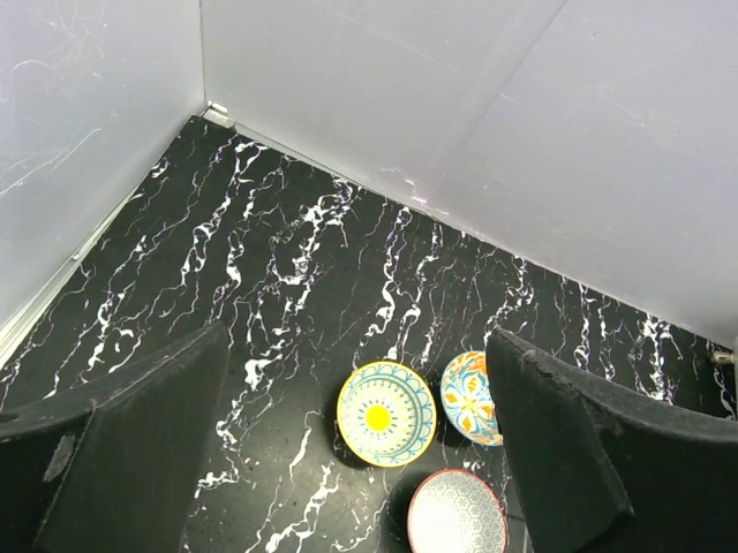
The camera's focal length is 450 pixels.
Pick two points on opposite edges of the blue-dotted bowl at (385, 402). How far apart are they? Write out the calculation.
True size ≈ 12.1 cm
Edge pixels: (363, 367), (410, 461)
Size in pixels = √((410 − 363)² + (461 − 367)²) = 105 px
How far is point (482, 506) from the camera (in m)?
0.523
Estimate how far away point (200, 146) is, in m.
0.695
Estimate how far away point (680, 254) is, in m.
0.677
